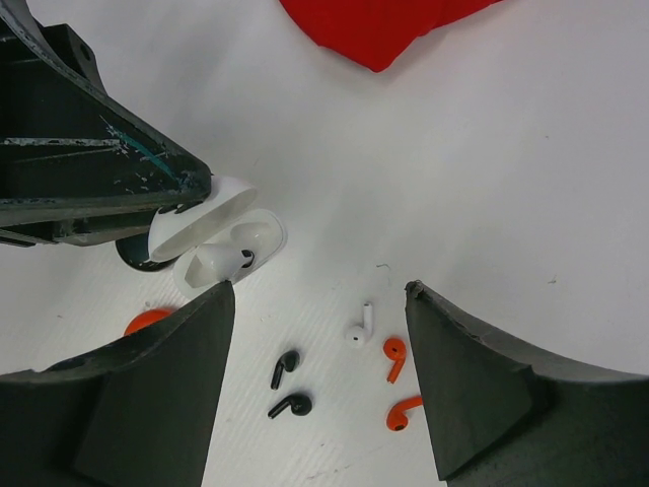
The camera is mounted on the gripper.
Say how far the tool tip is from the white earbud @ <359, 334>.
14.6 centimeters

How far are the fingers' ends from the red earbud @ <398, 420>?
17.2 centimeters

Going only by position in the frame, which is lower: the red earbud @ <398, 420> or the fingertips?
the red earbud @ <398, 420>

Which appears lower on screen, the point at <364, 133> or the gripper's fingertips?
the gripper's fingertips

